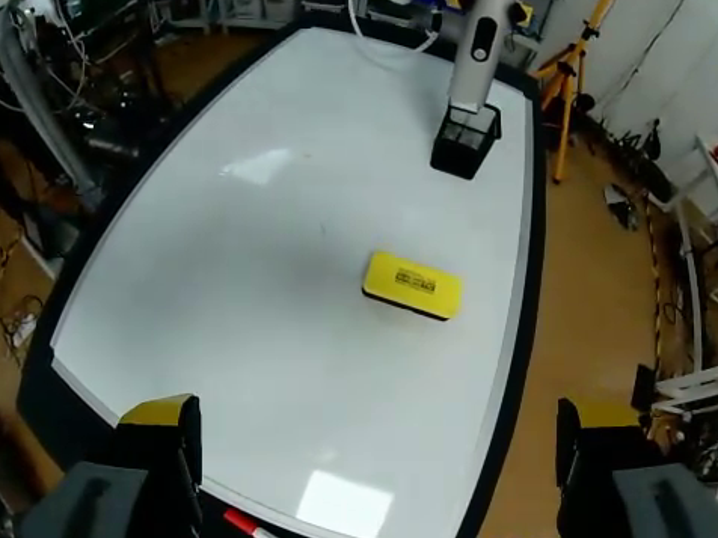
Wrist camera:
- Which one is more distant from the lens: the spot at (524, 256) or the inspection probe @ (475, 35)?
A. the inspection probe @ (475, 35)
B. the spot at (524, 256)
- B
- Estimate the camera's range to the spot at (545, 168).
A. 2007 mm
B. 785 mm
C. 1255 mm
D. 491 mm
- D
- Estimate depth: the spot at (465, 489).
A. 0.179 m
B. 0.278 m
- B
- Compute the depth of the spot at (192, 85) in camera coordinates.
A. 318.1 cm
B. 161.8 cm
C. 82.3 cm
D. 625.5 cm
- B
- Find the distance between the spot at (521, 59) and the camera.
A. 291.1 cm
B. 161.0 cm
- B
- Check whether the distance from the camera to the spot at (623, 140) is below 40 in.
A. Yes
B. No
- B
